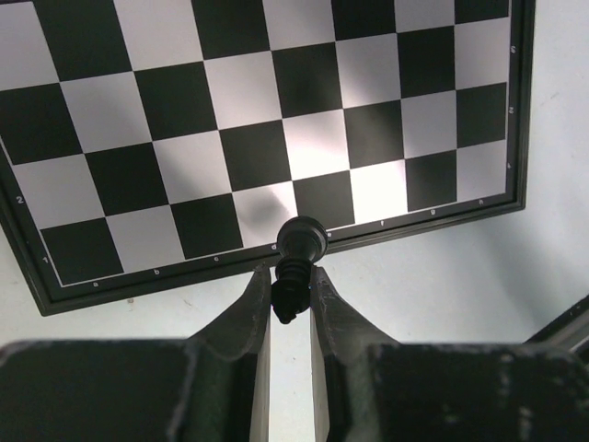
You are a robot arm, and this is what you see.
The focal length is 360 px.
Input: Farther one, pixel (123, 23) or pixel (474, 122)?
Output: Pixel (474, 122).
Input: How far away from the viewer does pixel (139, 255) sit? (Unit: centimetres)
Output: 20.8 centimeters.
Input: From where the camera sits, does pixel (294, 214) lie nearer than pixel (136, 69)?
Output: No.
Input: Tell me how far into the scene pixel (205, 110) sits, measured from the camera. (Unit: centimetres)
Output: 19.1 centimeters.
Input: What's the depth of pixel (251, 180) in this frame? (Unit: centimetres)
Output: 20.6 centimeters.
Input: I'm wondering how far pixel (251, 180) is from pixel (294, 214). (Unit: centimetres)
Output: 3.3 centimeters.
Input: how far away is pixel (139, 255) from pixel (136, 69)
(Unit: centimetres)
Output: 10.1 centimeters.
